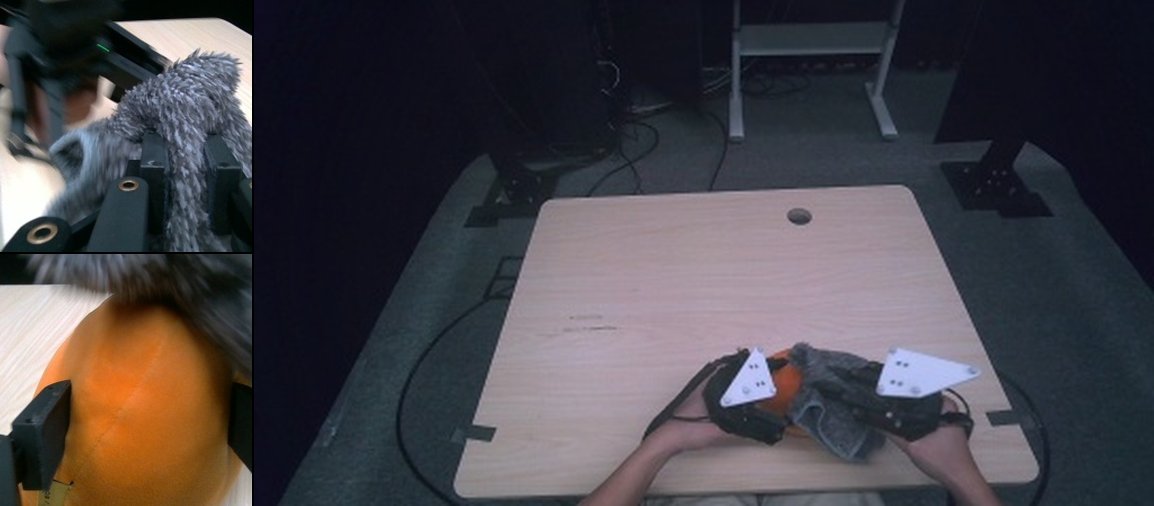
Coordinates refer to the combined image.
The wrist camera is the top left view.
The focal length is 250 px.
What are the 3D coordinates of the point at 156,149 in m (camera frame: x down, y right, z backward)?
(0.008, 0.011, -0.081)

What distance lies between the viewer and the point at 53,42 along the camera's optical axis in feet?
0.504

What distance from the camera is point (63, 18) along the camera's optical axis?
0.145 metres

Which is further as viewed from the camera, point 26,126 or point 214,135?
point 26,126

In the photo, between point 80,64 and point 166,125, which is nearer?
point 166,125

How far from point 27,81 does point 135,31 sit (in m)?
0.443

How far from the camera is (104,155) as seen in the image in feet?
0.304

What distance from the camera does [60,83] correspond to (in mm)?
161

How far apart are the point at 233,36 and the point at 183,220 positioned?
628 millimetres

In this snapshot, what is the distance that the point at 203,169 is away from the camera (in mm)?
80

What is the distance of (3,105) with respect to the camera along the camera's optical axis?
33.0 centimetres

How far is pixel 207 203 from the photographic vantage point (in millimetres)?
77

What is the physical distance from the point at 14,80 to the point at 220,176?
0.410ft

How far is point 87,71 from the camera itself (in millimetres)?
178

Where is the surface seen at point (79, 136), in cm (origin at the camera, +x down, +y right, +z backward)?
(0.4, -1.9, -10.2)

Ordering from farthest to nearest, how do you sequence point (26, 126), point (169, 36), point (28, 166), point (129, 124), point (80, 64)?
point (169, 36)
point (28, 166)
point (80, 64)
point (26, 126)
point (129, 124)

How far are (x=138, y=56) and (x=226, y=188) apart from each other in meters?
0.135
